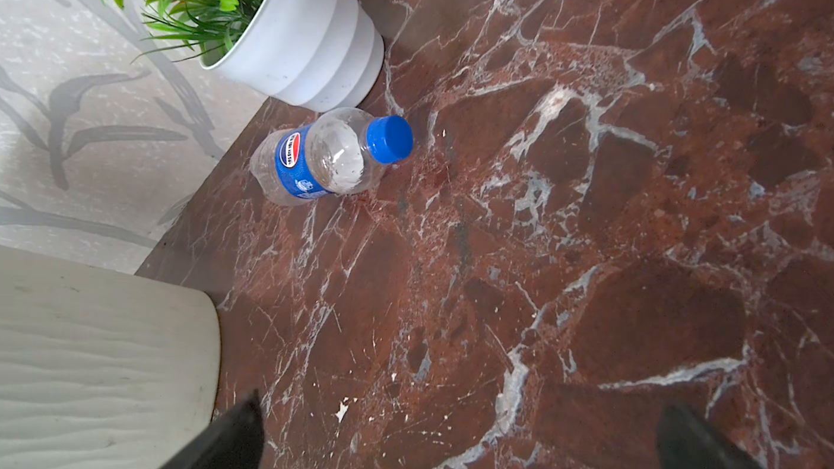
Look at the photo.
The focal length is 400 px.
What's the grasp width for the blue-labelled bottle? I need it in centimetres. Leave out the unit.
=> 5.6
What depth does the camera see the white flower pot at pixel (x=308, y=48) at? I need it in centimetres. Leave out the unit.
=> 31.3
Estimate the distance from the camera to the blue-labelled bottle. I need it in centimetres. Leave out the unit.
=> 29.3
